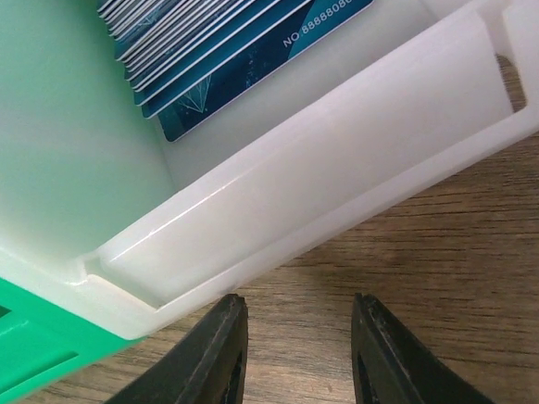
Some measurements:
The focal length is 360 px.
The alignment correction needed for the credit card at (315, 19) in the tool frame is 0.4 cm to the right and 7.1 cm up.
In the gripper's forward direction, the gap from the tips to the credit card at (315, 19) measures 4.8 cm.
